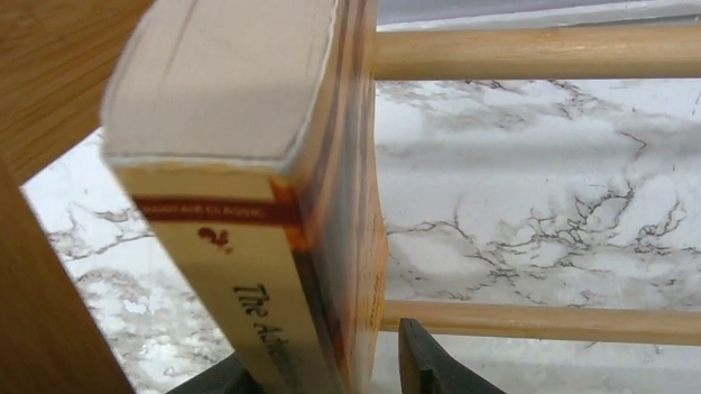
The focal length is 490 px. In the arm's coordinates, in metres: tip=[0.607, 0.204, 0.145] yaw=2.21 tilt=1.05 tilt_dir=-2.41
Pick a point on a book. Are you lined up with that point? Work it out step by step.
Book: at (237, 110)
Where the gripper would land if lowered straight down: (342, 328)
Offset right in the image ≈ 0.007 m (measured in the arm's xy plane; from this camera angle, the point appears left of the landing spot)
Offset up in the image ≈ 0.020 m
Image right, in the arm's axes = (cos(yaw), sin(yaw)) = (cos(2.21), sin(2.21)) = (-0.597, 0.803)
Image up, in the arm's axes = (-sin(yaw), cos(yaw)) = (-0.803, -0.597)
Move = offset right × image right + offset up × image up = 0.007 × (-0.597, 0.803) + 0.020 × (-0.803, -0.597) = (-0.020, -0.006) m
Goal = tip + move = (0.607, 0.204) + (-0.020, -0.006) = (0.587, 0.198) m
Distance to move = √((-0.020)² + (-0.006)²) = 0.021 m
Lined up (within 0.02 m)? 0.021 ≥ 0.02, so no
